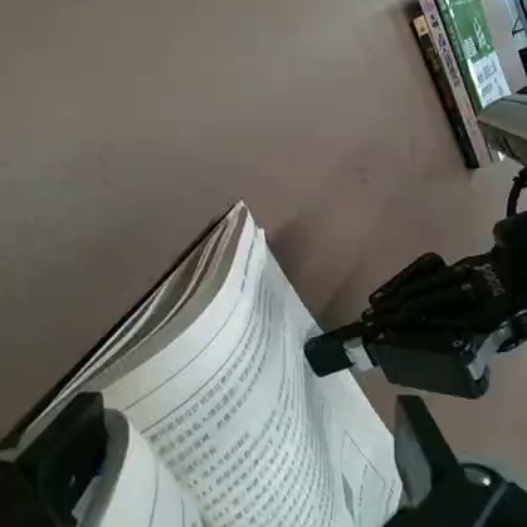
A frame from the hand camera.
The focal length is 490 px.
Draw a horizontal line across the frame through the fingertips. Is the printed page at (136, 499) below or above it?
The printed page at (136, 499) appears below the fingertips in the frame.
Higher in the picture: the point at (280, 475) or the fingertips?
In the picture, the fingertips appear higher than the point at (280, 475).
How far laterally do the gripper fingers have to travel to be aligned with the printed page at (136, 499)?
About 3.6cm left.
